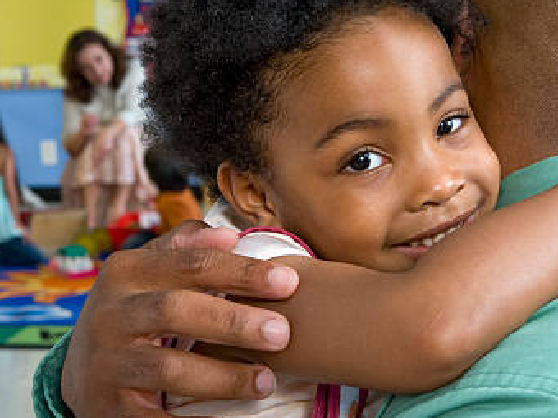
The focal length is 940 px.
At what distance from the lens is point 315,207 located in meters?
0.89

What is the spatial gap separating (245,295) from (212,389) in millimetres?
79

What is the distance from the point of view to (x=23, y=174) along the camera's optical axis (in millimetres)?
7155

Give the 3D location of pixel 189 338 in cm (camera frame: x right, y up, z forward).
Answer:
(-7, -10, 75)

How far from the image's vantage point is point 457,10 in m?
0.90

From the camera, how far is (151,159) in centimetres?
474

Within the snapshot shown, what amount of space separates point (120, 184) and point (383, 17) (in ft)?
14.5

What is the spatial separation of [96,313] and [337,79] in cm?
30

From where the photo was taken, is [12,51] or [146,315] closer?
[146,315]

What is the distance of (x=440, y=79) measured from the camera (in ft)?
2.86

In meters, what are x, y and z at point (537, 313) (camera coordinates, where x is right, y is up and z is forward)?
(0.17, -0.07, 0.62)

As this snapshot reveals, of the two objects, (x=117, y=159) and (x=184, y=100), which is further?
(x=117, y=159)

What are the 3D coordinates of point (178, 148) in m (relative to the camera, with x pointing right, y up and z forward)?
(-0.12, 0.07, 1.08)

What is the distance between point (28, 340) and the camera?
3.40 metres

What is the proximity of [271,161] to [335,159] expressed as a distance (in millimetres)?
90

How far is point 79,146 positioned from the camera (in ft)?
17.6

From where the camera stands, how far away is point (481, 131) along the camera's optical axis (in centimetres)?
90

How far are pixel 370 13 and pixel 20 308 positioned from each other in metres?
3.29

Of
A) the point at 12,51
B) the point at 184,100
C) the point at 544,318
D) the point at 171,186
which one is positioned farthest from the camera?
the point at 12,51

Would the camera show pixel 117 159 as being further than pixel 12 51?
No

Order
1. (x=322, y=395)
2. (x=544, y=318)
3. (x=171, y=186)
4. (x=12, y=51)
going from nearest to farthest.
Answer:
1. (x=544, y=318)
2. (x=322, y=395)
3. (x=171, y=186)
4. (x=12, y=51)

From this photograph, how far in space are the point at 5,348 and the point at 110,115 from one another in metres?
2.28

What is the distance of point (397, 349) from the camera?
62 cm
